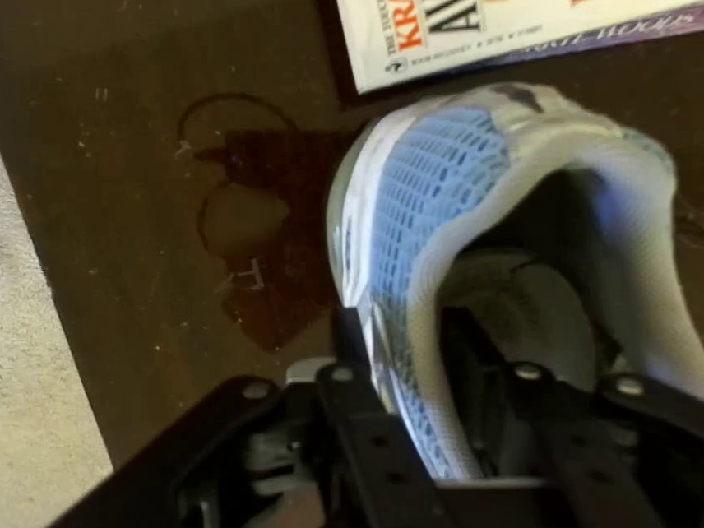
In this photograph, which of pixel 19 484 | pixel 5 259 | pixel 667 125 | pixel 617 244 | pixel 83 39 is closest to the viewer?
pixel 617 244

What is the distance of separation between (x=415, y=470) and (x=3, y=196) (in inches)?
47.11

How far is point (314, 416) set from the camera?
11.9 centimetres

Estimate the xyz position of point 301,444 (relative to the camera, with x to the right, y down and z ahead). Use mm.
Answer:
(-10, 36, 118)

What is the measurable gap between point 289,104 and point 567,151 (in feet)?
0.401

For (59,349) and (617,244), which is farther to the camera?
(59,349)

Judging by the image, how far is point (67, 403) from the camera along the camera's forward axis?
3.812 feet

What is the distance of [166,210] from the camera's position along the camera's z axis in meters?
0.231

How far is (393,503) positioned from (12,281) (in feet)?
4.003

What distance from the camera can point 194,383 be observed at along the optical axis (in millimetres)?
243

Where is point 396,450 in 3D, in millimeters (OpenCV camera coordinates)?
(7, 29, 95)

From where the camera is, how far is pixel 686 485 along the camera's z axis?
11.9 cm

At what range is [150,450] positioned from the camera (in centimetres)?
9.9

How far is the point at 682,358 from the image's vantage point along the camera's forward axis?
15.6cm

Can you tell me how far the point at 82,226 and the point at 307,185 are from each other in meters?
0.090

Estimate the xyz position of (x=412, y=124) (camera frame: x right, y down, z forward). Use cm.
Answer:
(1.7, -4.0, 17.7)

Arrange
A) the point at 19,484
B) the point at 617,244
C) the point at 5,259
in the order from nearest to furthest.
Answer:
the point at 617,244 < the point at 5,259 < the point at 19,484

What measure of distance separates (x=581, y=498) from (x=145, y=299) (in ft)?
0.624

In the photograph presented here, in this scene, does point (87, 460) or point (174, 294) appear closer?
point (174, 294)

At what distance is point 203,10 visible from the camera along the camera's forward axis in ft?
0.723

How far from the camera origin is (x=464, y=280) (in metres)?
0.202

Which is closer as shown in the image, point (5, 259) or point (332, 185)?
point (332, 185)

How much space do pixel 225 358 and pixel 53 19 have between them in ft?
0.475
